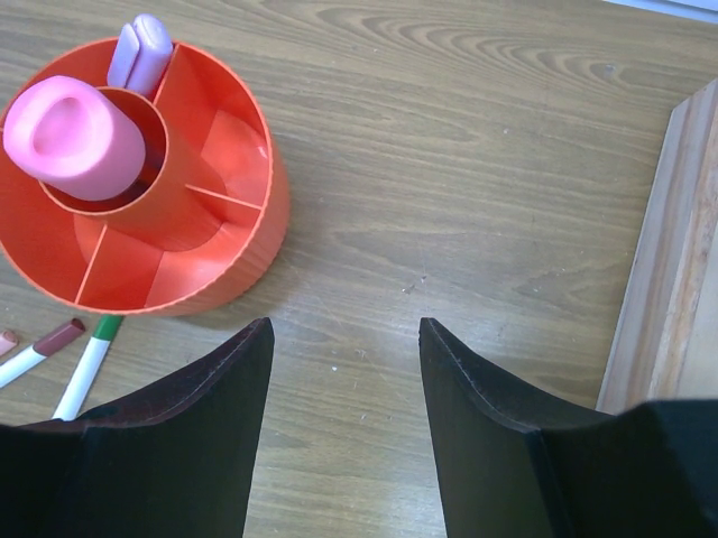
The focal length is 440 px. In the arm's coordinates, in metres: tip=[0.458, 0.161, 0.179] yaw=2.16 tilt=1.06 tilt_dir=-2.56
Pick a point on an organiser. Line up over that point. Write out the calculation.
Organiser: at (241, 252)
Where the gripper would land: (351, 342)
Offset right in the image: about -0.052 m
Offset up in the image: about 0.041 m
Image right, in the arm's axes = (cos(yaw), sin(yaw)) = (cos(2.16), sin(2.16)) = (-0.556, 0.831)
Image up, in the arm's axes = (-sin(yaw), cos(yaw)) = (-0.831, -0.556)
Move = offset right * image right + offset up * image up = -0.052 * (-0.556, 0.831) + 0.041 * (-0.831, -0.556) = (-0.005, -0.066) m
Target = tip + move = (0.458, 0.161) + (-0.005, -0.066) = (0.453, 0.095) m
Length of the move = sqrt((-0.005)^2 + (-0.066)^2) = 0.066 m
Already lined up (within 0.02 m)? 0.066 >= 0.02, so no
